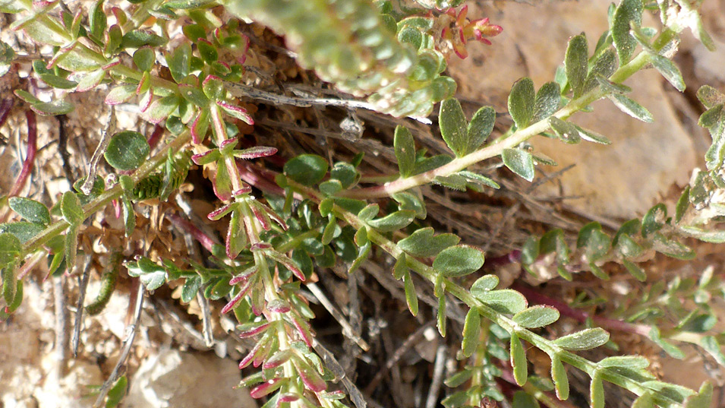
How much is the distance from the thin stalk at (x=504, y=140) to the reddish stem at (x=581, y=314)? Give it in millimeters. Digits only. -> 78
If I'm looking through this camera, how far away is the reddish stem at (x=581, y=314)? Give it in millimeters. Digits only. -> 218
